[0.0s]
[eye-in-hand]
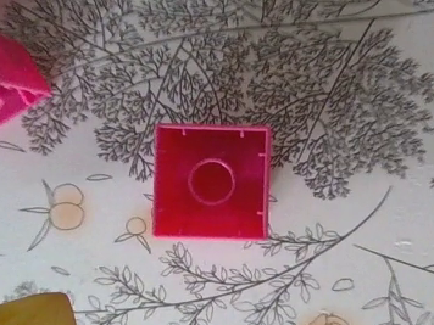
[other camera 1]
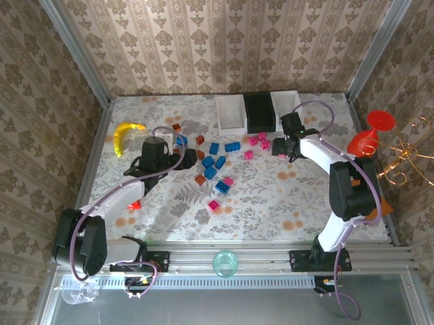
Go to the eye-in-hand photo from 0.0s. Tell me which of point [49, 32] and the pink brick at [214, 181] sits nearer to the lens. the pink brick at [214, 181]
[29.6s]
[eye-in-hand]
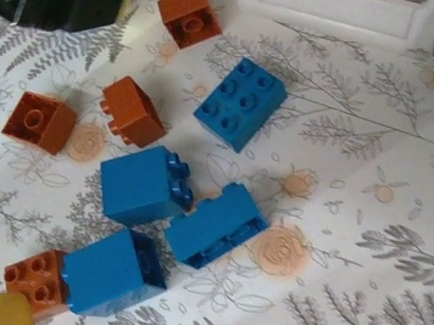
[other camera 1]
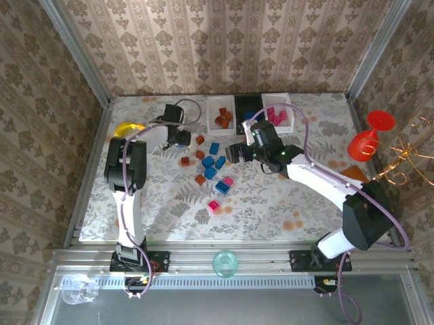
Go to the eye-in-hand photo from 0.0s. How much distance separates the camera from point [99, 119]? 0.157 m
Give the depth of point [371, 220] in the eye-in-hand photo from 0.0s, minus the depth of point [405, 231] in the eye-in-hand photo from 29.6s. -0.093 m
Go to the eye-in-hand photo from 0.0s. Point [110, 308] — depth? 0.160 m
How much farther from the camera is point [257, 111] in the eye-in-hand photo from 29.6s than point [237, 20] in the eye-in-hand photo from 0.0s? 0.120 m
